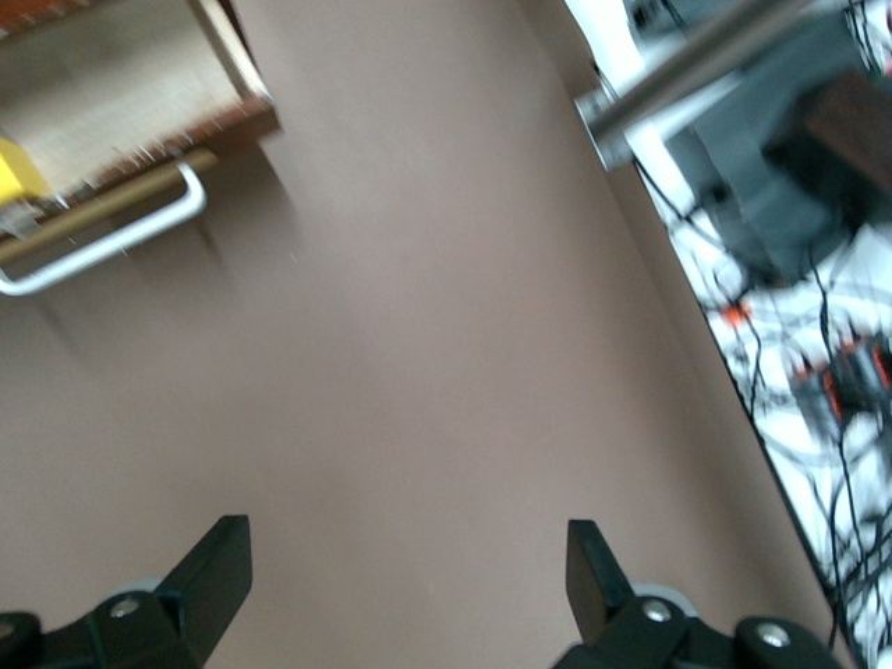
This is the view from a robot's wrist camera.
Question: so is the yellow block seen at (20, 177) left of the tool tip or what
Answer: Yes.

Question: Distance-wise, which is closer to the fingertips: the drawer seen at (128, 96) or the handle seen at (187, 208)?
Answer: The handle — that one's closer.

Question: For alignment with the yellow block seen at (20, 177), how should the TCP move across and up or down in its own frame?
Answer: Move 301 millimeters to the left and 149 millimeters up.

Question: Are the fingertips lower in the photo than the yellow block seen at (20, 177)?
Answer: Yes.

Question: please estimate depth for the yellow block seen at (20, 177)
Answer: Around 391 millimeters.

